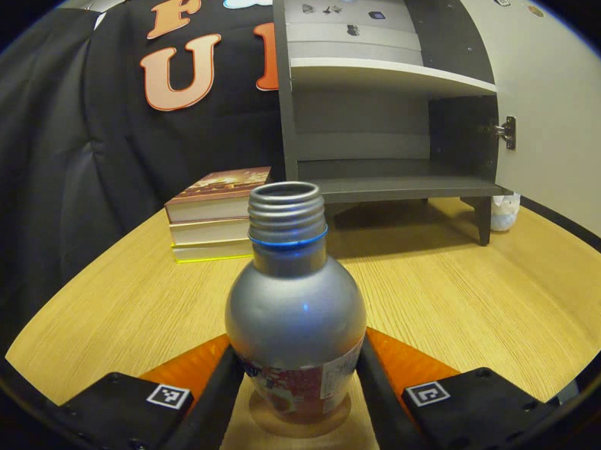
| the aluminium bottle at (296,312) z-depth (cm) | 8.8 |
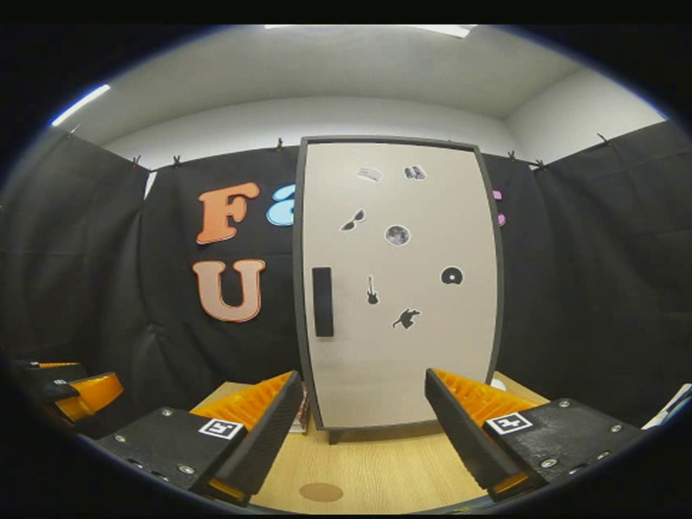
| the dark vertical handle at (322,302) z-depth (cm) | 43.3 |
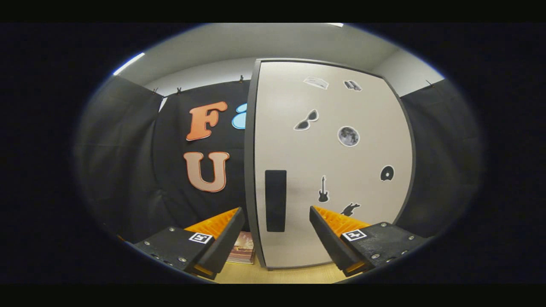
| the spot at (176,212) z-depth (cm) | 68.5 |
